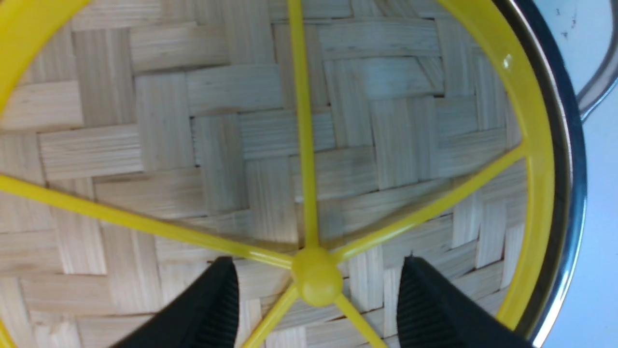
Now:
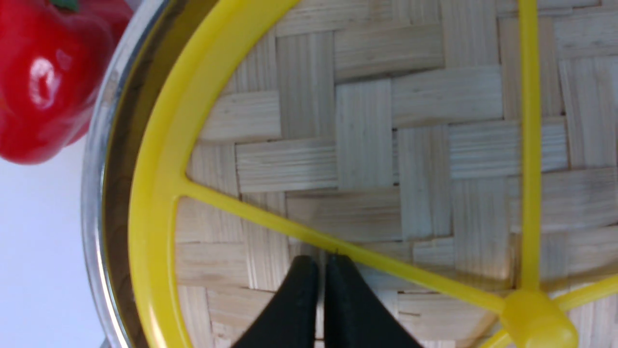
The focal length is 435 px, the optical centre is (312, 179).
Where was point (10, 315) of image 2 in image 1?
out of view
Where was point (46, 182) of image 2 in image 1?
out of view
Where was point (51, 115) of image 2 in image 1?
out of view
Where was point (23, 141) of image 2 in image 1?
out of view
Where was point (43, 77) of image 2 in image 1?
out of view
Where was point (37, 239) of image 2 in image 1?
out of view
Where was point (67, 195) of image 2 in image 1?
out of view
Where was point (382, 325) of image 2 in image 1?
on the gripper
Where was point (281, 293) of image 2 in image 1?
on the gripper
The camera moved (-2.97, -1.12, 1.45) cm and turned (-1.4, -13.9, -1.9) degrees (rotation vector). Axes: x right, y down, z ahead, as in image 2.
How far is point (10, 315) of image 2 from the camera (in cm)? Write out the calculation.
In image 1: out of view, so can't triangulate
Estimated depth ≈ 26.1 cm
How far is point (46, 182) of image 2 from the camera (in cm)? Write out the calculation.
In image 1: out of view, so can't triangulate
Estimated depth ≈ 24.3 cm
